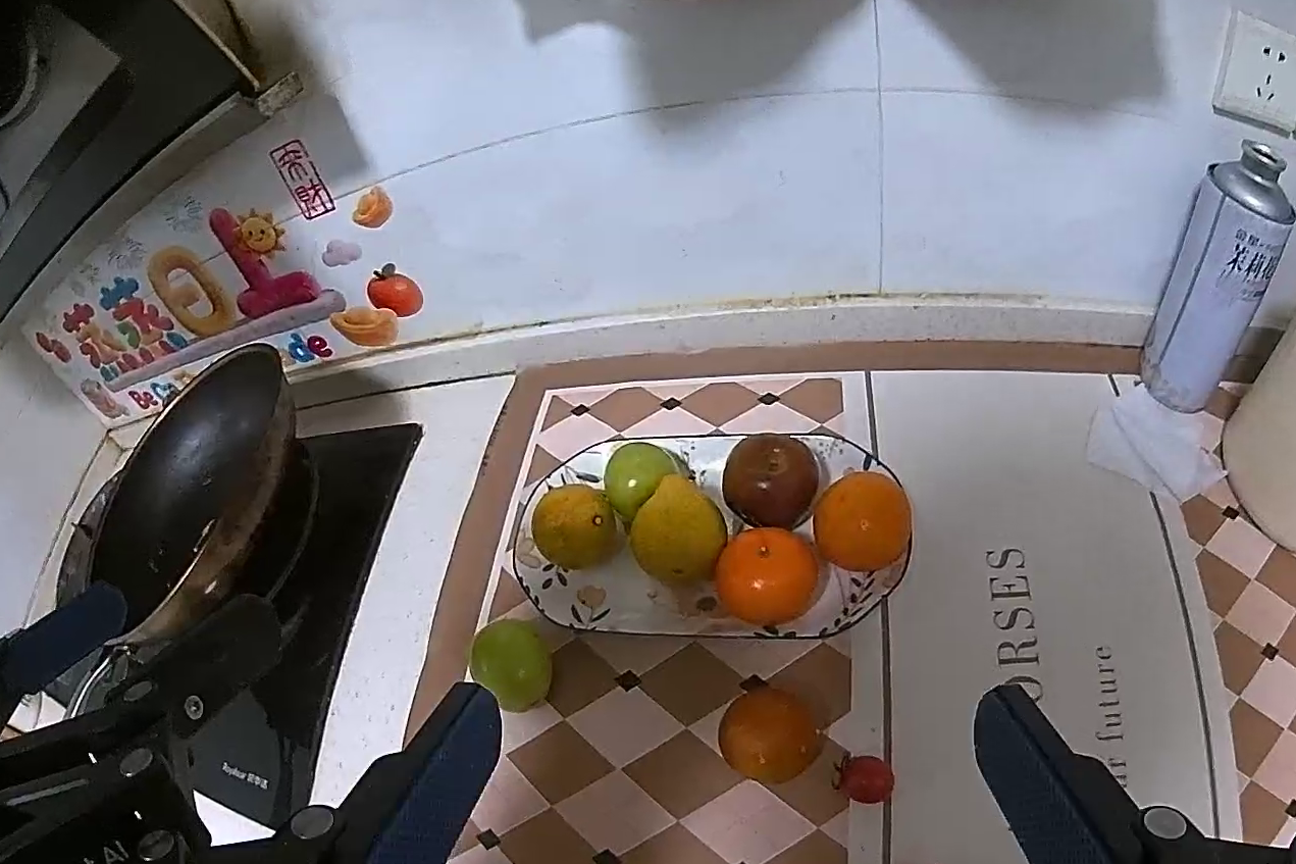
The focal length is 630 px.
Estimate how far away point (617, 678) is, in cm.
40.5
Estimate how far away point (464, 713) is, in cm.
9.8
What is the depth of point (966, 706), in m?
0.362
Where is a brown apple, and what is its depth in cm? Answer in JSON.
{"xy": [770, 478], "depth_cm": 39.9}
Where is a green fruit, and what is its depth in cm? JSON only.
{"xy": [510, 658], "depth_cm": 37.2}
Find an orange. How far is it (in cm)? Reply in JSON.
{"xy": [861, 519], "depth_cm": 37.4}
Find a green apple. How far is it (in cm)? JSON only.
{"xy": [634, 473], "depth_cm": 42.4}
